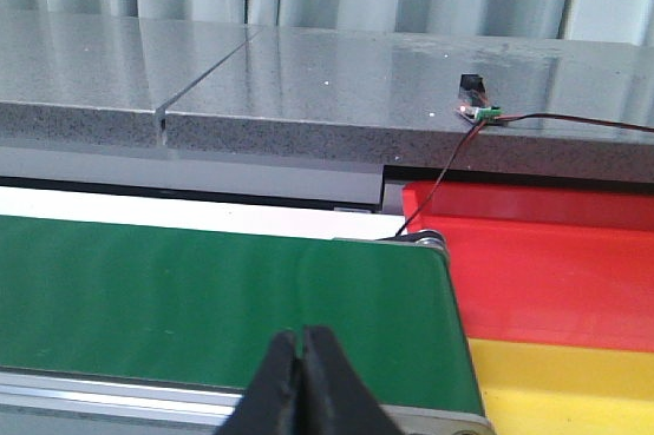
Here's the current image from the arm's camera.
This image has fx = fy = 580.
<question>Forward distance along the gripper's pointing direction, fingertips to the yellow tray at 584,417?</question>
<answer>18.9 cm.</answer>
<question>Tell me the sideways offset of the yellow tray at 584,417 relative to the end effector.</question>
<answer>16.8 cm to the right.</answer>
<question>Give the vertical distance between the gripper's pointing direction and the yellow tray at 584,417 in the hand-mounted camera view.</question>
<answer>16.5 cm down.</answer>
